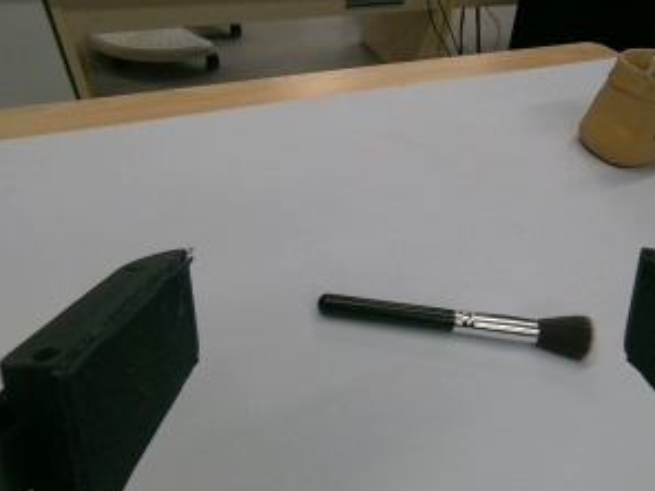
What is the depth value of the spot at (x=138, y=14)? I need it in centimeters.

127.9 centimeters

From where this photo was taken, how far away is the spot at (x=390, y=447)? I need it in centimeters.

21.2 centimeters

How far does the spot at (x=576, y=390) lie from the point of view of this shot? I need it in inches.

9.3 inches

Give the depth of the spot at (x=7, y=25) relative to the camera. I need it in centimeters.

116.6 centimeters

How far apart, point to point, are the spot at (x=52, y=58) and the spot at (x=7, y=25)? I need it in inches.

4.2 inches

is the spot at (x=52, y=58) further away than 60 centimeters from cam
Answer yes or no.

yes

